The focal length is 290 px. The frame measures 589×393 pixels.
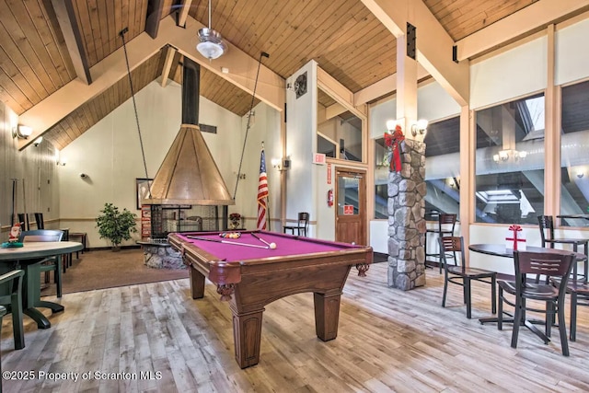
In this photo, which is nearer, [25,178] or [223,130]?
[25,178]

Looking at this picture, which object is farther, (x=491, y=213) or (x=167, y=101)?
(x=167, y=101)

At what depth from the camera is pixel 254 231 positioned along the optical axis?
4.36m

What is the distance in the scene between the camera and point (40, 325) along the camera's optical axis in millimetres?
2881

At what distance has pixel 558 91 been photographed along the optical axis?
427cm

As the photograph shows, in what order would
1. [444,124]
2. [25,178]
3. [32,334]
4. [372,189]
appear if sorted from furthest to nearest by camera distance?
[372,189] > [444,124] > [25,178] > [32,334]

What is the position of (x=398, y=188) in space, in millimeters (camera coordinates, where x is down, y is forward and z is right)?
(-120, 4246, 1514)

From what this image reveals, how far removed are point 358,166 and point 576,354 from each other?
5.10 metres

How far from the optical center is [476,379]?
2039 millimetres

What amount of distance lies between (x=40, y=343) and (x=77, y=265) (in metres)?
3.87

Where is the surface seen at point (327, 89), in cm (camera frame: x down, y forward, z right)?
(-236, 648, 72)

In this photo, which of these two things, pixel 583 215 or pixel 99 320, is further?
pixel 583 215

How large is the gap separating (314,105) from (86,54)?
13.0 ft

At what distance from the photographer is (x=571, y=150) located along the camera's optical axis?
4.20 m

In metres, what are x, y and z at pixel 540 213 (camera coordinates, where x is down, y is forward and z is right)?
(0.25, 4.48, 3.77)

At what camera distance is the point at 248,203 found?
353 inches

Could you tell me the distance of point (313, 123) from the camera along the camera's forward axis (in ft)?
20.2

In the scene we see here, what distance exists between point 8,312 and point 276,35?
5777 mm

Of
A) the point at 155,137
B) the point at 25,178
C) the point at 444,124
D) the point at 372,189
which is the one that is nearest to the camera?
the point at 25,178

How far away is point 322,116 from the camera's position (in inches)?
262

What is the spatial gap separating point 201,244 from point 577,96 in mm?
5482

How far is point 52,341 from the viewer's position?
2.61m

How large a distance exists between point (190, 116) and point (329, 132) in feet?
10.3
